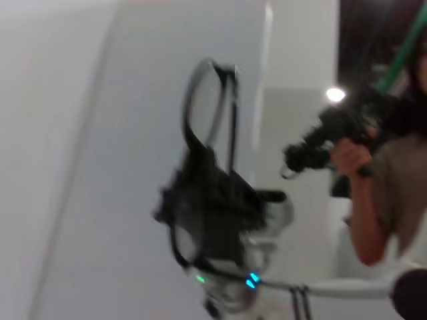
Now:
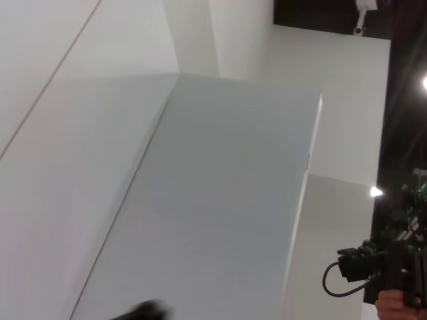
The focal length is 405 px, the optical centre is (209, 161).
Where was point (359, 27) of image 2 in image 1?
out of view
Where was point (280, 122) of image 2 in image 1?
[225, 37]
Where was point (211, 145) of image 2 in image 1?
[158, 72]
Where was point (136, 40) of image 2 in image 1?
out of view
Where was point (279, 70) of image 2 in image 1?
out of view
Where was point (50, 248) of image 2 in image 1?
[11, 203]
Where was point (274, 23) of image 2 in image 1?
out of view
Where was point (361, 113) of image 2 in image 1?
[310, 15]
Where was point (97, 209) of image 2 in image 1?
[52, 157]
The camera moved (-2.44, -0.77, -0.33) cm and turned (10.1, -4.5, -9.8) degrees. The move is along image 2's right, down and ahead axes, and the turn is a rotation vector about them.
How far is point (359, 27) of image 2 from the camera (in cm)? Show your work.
Same point in image 1: out of view, so can't triangulate
Depth by eye: about 254.7 cm
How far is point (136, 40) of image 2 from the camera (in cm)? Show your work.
Same point in image 1: out of view, so can't triangulate
Depth by eye: about 88.1 cm
